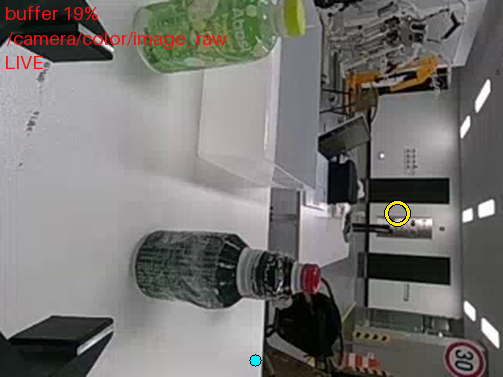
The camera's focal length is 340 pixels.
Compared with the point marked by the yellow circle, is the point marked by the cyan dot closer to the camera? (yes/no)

yes

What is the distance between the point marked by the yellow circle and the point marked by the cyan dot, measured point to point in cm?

~675 centimeters

